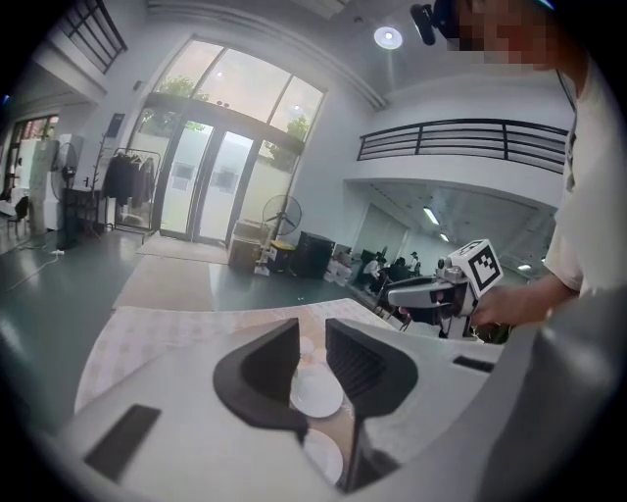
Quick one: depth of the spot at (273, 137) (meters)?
Close to 2.639 meters.
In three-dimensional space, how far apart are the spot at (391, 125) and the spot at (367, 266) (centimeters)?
Roughly 365.7 centimeters in a straight line.
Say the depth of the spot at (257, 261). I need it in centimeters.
251.9 centimeters, roughly.
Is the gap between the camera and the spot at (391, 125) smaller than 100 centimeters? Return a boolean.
false
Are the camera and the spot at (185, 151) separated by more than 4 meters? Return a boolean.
false
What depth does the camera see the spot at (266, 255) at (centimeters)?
Roughly 271.3 centimeters.
